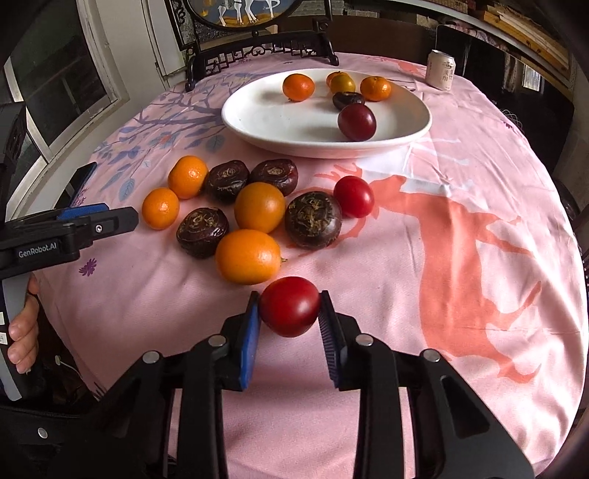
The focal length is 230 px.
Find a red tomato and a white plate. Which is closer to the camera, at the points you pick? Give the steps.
Red tomato: at (289, 306), depth ~ 10.3 cm
White plate: at (257, 122), depth ~ 25.1 cm
Comparison: 10.3 < 25.1
Answer: red tomato
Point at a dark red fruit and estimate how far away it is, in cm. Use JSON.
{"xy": [357, 122], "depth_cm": 18.4}
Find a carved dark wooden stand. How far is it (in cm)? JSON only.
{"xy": [257, 48], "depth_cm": 42.9}
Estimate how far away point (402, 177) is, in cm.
18.4
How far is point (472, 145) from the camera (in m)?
0.20
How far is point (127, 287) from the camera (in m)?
0.15
